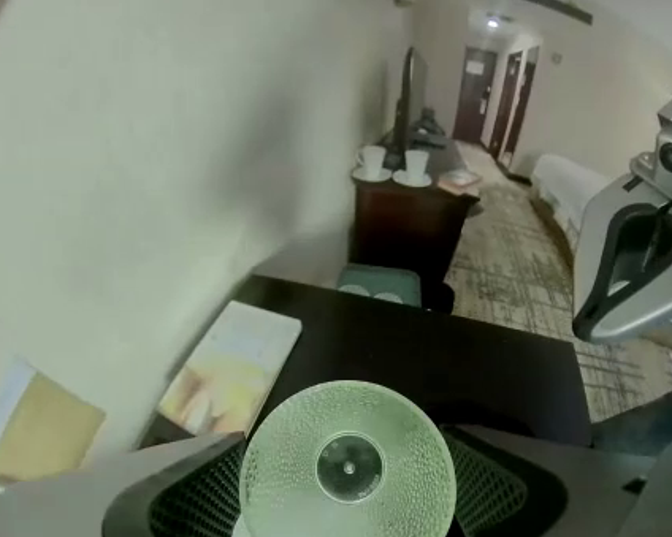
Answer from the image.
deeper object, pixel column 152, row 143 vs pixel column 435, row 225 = pixel column 435, row 225
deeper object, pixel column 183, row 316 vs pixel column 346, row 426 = pixel column 183, row 316
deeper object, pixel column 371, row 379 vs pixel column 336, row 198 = pixel column 336, row 198
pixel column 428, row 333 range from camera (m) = 0.303
